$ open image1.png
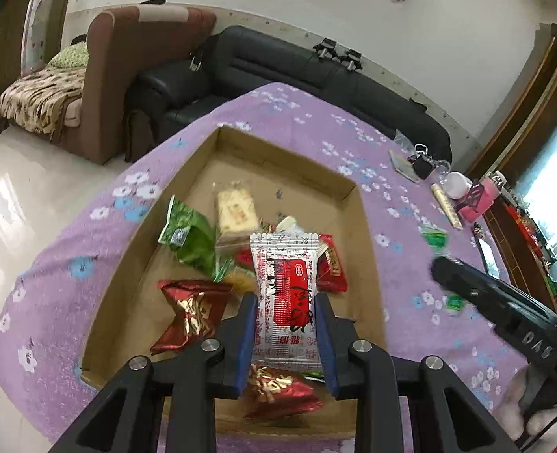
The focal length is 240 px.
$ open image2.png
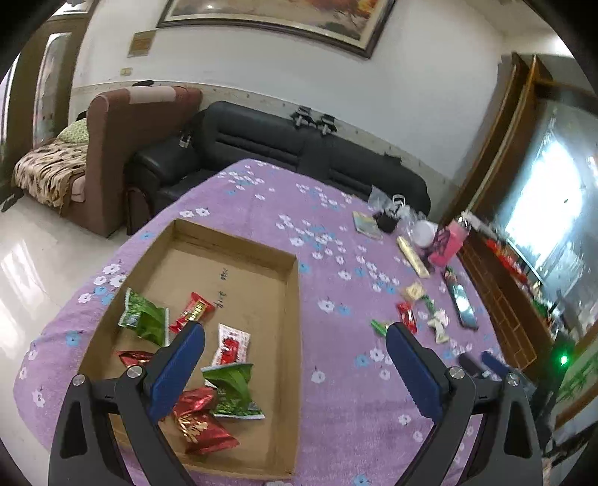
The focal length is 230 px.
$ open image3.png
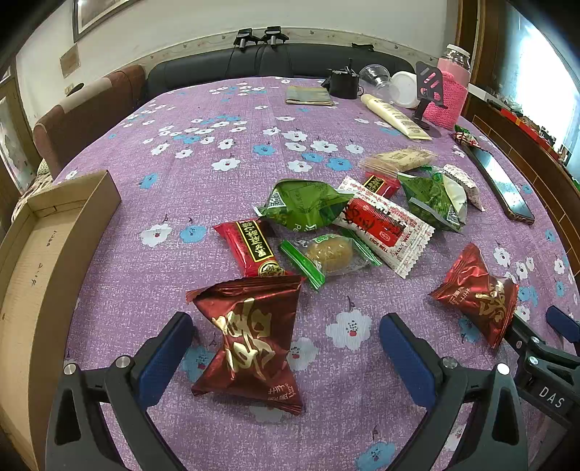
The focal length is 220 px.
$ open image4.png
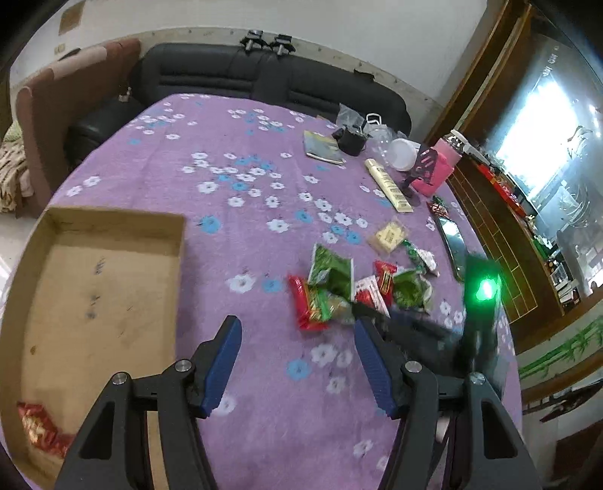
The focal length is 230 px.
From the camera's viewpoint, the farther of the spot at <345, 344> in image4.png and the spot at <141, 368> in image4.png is the spot at <345, 344> in image4.png.
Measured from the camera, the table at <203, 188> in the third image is 6.9 inches away.
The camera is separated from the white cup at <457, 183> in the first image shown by 22.0 inches.
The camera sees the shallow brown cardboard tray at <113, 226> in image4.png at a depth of 7.5 inches.
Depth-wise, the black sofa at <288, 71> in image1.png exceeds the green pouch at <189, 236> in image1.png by 42.7 inches.
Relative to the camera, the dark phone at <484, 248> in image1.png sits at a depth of 18.1 inches.
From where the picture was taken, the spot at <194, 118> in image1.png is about 40.7 inches away.
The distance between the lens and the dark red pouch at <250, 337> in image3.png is 3.2 inches.
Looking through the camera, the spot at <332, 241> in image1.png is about 9.9 inches away.
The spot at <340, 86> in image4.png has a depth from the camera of 42.4 inches.
